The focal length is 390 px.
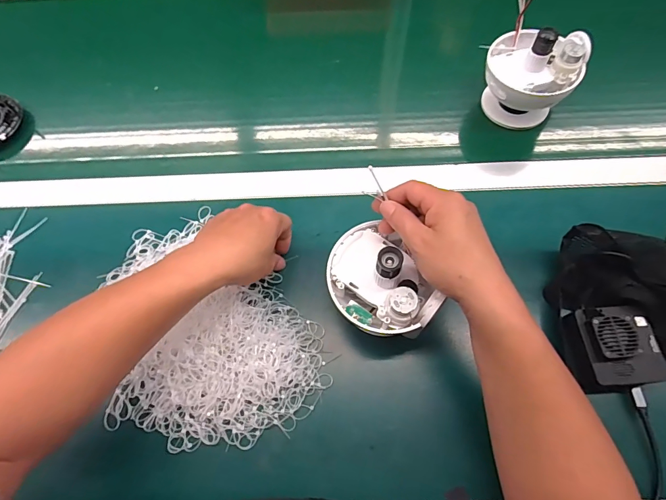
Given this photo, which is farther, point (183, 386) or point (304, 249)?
point (304, 249)

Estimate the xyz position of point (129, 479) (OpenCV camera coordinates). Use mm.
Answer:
(-206, 233, 393)

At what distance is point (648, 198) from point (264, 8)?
707mm

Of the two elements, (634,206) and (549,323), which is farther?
(634,206)

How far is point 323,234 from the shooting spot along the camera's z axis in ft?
1.601

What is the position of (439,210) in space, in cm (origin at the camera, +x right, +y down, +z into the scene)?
(8.9, -3.3, 32.3)

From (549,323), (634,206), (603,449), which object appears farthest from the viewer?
(634,206)

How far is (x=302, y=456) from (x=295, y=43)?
747 mm

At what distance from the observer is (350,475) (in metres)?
0.383

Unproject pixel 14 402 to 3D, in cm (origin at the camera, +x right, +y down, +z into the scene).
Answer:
(-22.5, 10.8, 27.5)

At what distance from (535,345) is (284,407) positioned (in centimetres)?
25.0

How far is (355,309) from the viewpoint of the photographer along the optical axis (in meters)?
0.393

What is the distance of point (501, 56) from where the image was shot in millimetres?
506

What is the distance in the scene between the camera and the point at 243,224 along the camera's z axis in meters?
0.381

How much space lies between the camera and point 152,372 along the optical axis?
40.8cm

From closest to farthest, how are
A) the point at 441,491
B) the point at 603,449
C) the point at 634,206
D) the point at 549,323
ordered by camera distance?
the point at 603,449
the point at 441,491
the point at 549,323
the point at 634,206

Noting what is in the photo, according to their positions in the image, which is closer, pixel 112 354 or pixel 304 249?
pixel 112 354

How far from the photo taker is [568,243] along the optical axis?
16.66 inches

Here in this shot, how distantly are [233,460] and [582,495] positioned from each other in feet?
0.994

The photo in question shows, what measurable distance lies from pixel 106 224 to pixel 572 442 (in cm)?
54.4

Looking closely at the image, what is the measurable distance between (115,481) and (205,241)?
263 mm

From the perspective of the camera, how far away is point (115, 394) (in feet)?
1.354

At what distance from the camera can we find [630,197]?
1.572 feet
